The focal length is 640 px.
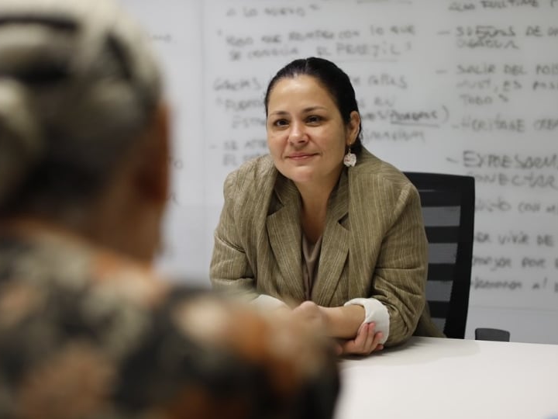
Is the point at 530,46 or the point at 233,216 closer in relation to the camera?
the point at 233,216

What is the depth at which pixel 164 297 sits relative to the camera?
12.1 inches

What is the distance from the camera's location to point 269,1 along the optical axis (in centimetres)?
269

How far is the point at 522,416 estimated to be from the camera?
1.04 meters

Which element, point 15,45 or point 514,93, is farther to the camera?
point 514,93

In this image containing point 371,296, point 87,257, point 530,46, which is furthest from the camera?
point 530,46

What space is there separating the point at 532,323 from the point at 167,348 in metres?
2.47

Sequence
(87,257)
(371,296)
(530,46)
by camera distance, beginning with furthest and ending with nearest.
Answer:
1. (530,46)
2. (371,296)
3. (87,257)

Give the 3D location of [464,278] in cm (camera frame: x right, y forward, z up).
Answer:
(53, 184, -20)

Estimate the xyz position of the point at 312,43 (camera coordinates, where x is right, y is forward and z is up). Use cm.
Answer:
(14, 267, 69)

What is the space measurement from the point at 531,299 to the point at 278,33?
1480 millimetres

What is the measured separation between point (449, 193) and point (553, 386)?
787mm

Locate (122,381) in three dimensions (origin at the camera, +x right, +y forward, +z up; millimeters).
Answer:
(-68, 282, -75)

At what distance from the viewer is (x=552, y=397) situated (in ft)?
3.67

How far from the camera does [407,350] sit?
4.72ft

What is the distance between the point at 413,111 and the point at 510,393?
160 cm

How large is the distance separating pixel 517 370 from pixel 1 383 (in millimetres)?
1179

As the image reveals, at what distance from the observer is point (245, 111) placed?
9.10 ft

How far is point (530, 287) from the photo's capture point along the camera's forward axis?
2492mm

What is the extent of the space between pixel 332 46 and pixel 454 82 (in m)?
0.51

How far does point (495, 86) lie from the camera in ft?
8.13

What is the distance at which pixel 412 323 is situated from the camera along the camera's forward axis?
148 centimetres
